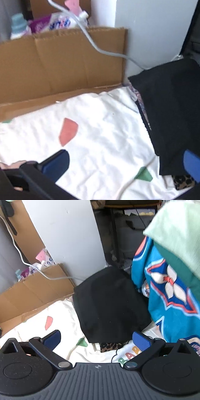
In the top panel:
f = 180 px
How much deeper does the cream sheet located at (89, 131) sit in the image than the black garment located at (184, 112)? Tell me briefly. Depth difference is 99 mm.
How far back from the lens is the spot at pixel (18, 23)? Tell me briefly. Around 474 mm.
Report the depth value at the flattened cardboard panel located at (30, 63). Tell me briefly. Close to 476 mm.
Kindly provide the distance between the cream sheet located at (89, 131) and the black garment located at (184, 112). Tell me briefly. About 252 mm, straight-line.
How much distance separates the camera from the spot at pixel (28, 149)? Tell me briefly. Depth: 456 mm.
